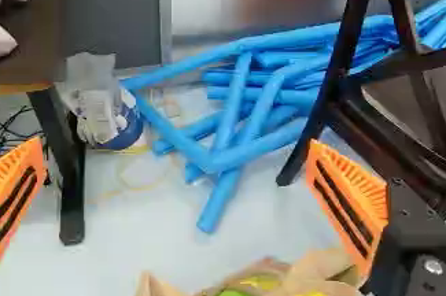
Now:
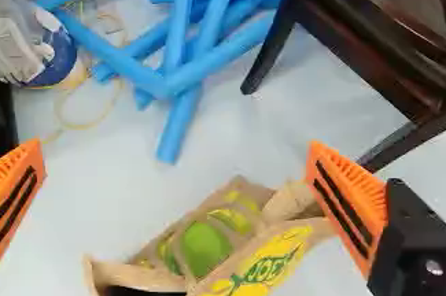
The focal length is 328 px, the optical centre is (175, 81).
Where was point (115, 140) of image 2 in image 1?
[163, 205]
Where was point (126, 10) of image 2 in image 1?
[186, 101]
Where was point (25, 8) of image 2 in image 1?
[115, 87]
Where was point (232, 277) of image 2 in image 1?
out of view
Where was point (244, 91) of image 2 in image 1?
[279, 182]
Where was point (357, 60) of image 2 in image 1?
[372, 158]
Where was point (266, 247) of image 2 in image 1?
out of view
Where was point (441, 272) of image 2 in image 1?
on the gripper
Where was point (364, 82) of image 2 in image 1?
hidden
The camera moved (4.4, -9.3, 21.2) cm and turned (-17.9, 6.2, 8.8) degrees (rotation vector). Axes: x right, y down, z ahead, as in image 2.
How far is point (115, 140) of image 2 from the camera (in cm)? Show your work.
Same point in image 1: (163, 205)
Lens distortion: small
Without the rotation = (163, 205) rotated by (17.9, -6.2, -8.8) degrees = (139, 101)
Parallax in y = 101 − 140 = -39 px
Pixels from centre = 101 − 81 = 20 px
Depth = (focal length × move down − pixels from centre × move ahead) ÷ parallax = (328 × (-9.3) − 20 × 21.2) ÷ (-39) = (-3050.4 − 424) ÷ (-39) = -3474.4 ÷ (-39) = 89.1 cm
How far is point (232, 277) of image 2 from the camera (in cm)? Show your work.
Same point in image 1: out of view, so can't triangulate
Depth ≈ 52.1 cm
